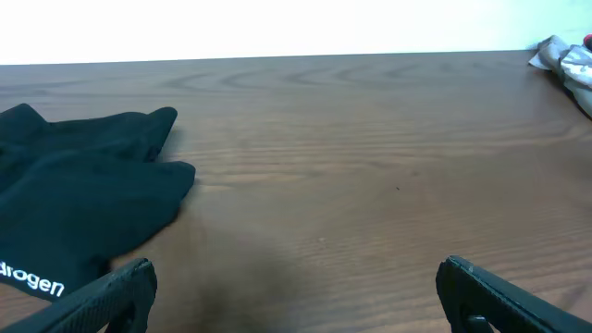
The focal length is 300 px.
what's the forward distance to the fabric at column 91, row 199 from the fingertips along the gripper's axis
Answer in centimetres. 12.2 cm
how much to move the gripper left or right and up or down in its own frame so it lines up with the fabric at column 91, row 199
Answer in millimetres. 158 mm to the left / 50 mm down
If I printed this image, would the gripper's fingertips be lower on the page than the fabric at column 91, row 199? yes
